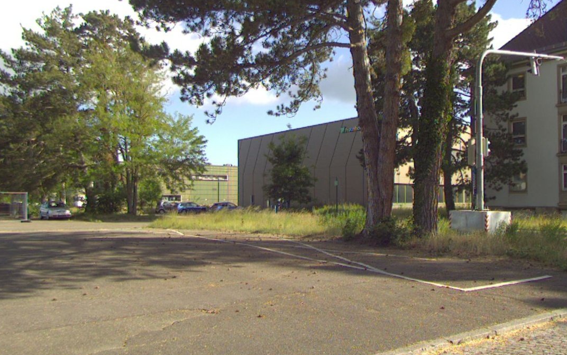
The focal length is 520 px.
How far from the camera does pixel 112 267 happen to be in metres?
9.55

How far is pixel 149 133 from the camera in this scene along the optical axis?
45.4 metres

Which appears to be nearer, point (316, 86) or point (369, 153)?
point (369, 153)

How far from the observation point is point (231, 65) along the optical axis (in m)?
12.3

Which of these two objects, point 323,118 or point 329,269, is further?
point 323,118

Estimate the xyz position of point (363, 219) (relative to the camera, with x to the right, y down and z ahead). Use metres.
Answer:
(2.43, 1.24, 16.05)

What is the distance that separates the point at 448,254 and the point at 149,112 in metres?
34.3

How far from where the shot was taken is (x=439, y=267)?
10.5 metres

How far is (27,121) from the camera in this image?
40.8 m

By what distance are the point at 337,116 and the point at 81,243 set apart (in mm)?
47999

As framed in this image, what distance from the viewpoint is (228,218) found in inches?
935

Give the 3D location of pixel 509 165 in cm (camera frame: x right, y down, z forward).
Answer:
(1578, -79, 3726)

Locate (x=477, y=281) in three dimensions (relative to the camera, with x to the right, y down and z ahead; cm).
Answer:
(330, 169, 899)

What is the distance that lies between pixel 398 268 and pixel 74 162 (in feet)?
147

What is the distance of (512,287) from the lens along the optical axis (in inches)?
339

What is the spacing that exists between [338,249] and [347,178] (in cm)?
4484

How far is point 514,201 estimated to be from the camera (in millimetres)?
41686

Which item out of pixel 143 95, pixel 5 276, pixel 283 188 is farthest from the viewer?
pixel 283 188

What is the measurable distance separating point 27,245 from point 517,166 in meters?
33.8

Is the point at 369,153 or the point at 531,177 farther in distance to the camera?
the point at 531,177

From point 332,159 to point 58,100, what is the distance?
29947mm

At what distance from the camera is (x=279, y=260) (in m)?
11.0

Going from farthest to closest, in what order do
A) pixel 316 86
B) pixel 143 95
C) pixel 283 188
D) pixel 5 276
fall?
pixel 283 188
pixel 143 95
pixel 316 86
pixel 5 276
